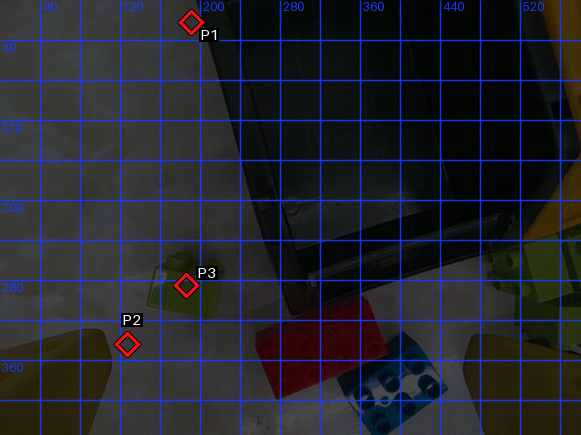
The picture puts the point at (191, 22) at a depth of 0.20 m.
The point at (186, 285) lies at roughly 0.17 m from the camera.
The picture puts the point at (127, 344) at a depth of 0.20 m.
